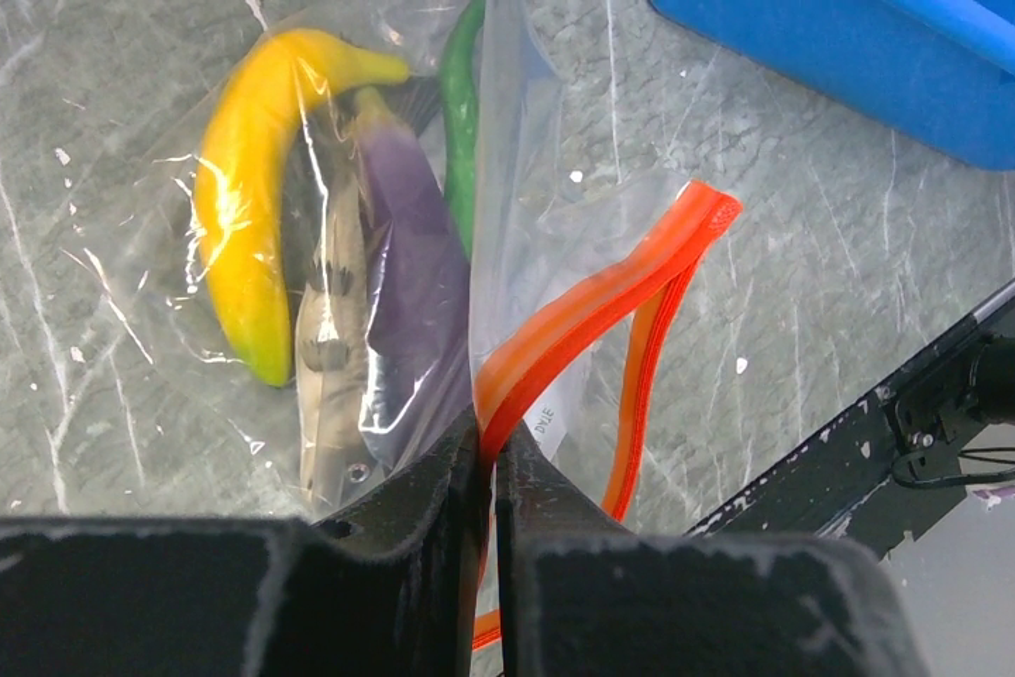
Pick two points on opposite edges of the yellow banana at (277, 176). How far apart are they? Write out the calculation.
True span ≈ 13.5 cm
Edge pixels: (220, 323), (333, 37)
Span in pixels = √((333 - 220)² + (323 - 37)²) = 308 px
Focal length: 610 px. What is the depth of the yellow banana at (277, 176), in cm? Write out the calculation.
Distance = focal length × true span / span in pixels = 610 × 13.5 / 308 = 26.7 cm
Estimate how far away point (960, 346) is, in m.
0.454
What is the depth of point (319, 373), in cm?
27.3
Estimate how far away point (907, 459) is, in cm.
43.1
